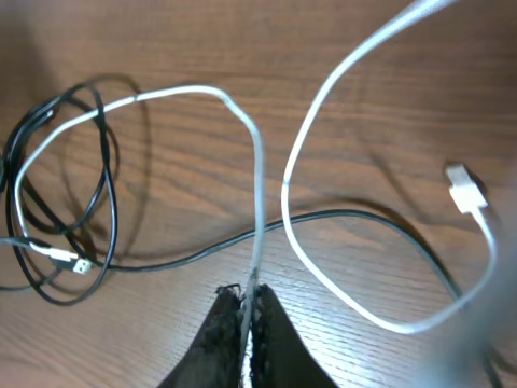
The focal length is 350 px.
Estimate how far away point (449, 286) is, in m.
0.202
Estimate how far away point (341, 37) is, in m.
0.231
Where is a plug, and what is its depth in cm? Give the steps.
Pixel: (464, 190)
Endpoints: (452, 165), (474, 210)
Span in pixels = √((474 − 452)² + (210 − 165)²) = 50 px
Real span ≈ 2.8 cm
Depth = focal length × real span / span in pixels = 350 × 2.8 / 50 = 19.6 cm
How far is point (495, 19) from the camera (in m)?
0.196
